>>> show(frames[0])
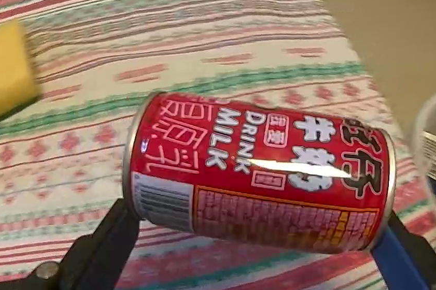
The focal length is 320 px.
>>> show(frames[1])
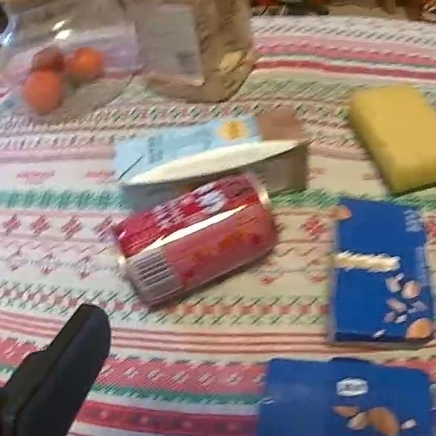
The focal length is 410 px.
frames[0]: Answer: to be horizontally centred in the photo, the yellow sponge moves right.
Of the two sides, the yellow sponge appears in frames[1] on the right.
